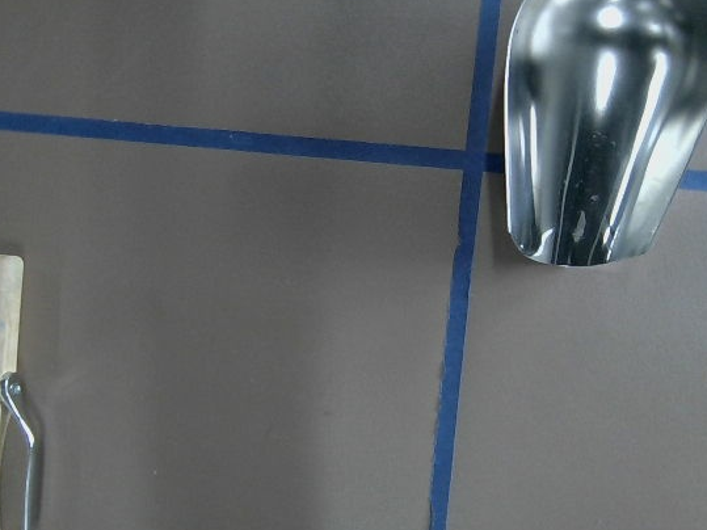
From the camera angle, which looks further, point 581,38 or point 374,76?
point 374,76

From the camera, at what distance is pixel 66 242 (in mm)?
323

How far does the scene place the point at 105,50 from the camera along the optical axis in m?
0.32

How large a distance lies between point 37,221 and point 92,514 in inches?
6.38

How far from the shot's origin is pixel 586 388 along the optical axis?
12.61 inches

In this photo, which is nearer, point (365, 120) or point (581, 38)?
point (581, 38)

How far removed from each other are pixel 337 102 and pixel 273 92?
1.35 inches

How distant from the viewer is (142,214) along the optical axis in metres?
0.32

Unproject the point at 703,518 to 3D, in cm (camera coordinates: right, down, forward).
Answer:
(18.6, 13.5, 32.1)

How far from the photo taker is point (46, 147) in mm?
322

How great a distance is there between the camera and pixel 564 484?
1.055 feet

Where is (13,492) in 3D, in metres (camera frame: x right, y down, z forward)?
(-0.185, 0.124, 0.325)

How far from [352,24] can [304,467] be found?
236 millimetres

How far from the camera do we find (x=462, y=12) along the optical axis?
0.32 meters

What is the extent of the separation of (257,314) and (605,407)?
19.0cm

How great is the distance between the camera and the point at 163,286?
0.32 meters

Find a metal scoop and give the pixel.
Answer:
[614, 106]
